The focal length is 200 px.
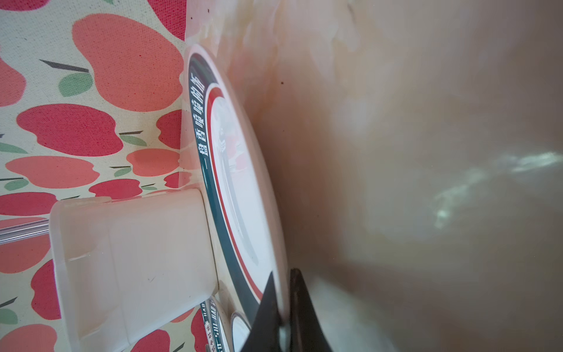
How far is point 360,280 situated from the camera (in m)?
0.08

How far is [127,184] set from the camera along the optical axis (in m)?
0.66

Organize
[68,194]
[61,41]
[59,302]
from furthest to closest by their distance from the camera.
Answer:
[68,194], [61,41], [59,302]

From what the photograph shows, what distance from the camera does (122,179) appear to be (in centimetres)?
62.0

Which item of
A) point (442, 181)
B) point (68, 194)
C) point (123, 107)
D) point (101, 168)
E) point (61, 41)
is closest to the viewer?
point (442, 181)

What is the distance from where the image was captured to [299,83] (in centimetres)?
8.9

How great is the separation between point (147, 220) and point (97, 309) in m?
0.11

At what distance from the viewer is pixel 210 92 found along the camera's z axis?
0.14 metres

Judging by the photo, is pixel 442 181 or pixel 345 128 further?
pixel 345 128

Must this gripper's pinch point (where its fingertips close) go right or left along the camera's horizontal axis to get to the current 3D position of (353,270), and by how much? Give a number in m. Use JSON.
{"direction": "right", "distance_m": 0.029}

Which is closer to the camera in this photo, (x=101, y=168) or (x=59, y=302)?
(x=59, y=302)

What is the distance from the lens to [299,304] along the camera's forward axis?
0.07 m

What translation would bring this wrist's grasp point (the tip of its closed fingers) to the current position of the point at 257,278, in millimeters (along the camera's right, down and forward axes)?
(-20, 28, 55)

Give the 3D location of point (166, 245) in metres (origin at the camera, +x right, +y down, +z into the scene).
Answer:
(-0.183, 0.112, 0.305)

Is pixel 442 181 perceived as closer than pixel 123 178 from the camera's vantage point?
Yes

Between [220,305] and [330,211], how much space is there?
0.35 m

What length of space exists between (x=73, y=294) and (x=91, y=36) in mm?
305

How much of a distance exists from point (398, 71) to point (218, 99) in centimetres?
11.8

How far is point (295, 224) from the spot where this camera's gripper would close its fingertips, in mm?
27

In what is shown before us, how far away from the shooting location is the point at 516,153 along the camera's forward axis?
3.9cm

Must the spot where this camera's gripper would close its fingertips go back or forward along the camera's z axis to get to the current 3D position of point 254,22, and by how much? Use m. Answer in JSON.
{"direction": "forward", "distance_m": 0.020}

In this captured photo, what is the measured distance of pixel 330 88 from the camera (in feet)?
0.25

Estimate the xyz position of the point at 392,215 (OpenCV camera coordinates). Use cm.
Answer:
(3.4, 1.4, 6.2)

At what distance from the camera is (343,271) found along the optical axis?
0.08 meters

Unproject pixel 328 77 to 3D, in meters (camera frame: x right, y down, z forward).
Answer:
(0.017, -0.032, 0.075)

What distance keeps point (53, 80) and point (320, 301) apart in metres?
0.45

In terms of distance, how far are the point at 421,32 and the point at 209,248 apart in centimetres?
37.1
